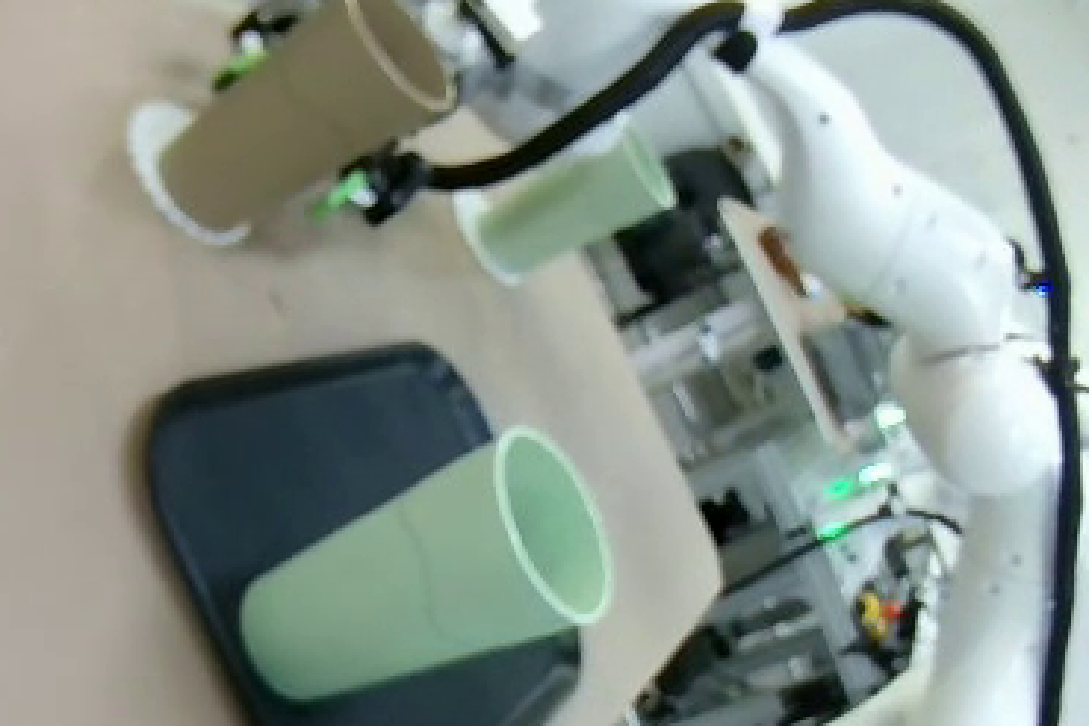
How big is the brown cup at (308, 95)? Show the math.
Actual size ≈ 16.8 cm
Opposite edges: (162, 177), (423, 32)
Size in the image = √((423 - 162)² + (177 - 32)²) = 299 px
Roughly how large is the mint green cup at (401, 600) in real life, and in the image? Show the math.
Actual size ≈ 17.2 cm
Opposite edges: (260, 671), (592, 505)
Size in the image = √((592 - 260)² + (671 - 505)²) = 371 px
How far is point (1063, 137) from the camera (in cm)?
380.9
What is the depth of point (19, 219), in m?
0.490
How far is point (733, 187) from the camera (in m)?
3.307
